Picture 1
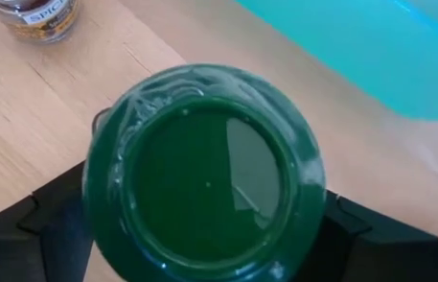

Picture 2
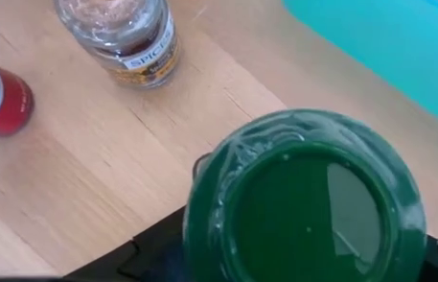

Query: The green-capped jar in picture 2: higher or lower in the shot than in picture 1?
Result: lower
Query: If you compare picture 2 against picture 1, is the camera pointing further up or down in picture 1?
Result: down
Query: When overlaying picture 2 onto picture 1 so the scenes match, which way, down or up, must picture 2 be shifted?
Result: up
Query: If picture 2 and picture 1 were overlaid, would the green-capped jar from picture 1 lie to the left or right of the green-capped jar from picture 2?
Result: left
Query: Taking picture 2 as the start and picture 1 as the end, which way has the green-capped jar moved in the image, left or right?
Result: left
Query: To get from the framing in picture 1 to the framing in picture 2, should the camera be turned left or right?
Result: left
